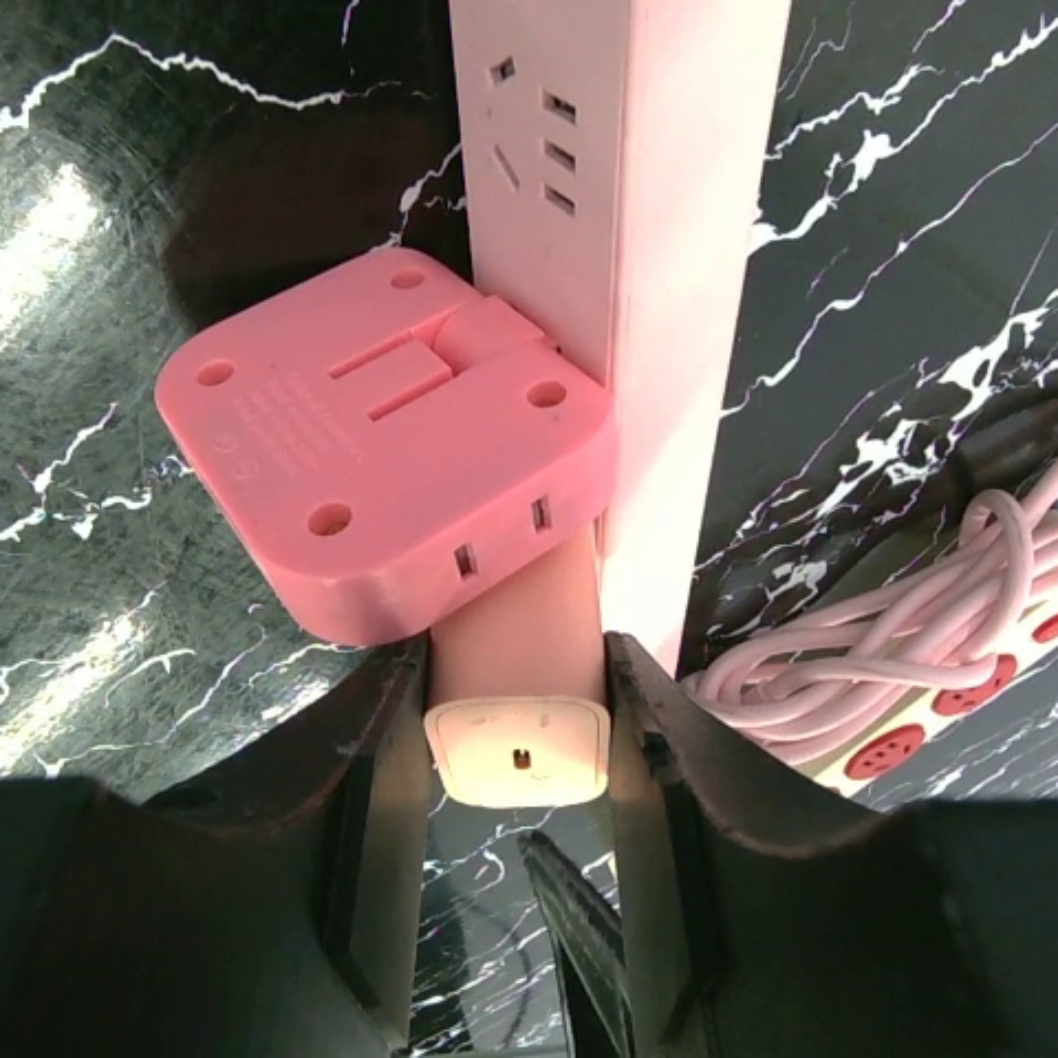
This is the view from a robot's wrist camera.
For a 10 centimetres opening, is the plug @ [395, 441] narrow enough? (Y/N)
Y
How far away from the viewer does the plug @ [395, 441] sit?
12.3 centimetres
